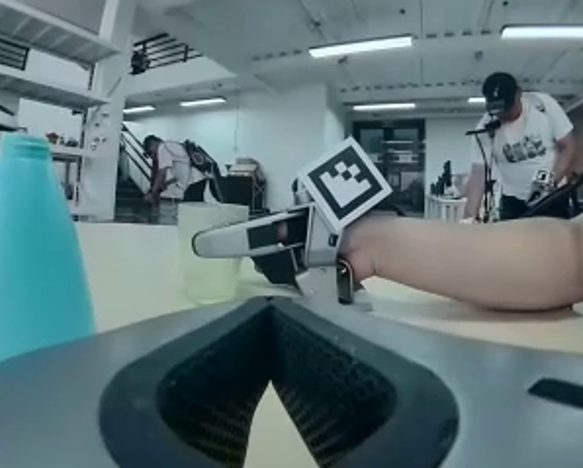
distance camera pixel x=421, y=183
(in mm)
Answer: Somewhere near 5451 mm.
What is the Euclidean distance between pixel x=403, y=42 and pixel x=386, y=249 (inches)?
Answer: Around 122 in, point to point.
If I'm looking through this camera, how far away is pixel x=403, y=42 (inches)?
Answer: Close to 98 in.
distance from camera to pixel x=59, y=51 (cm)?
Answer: 162 cm or so.
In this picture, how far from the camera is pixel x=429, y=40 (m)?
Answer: Estimated at 3.01 m.
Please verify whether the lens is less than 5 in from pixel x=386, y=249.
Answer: No.
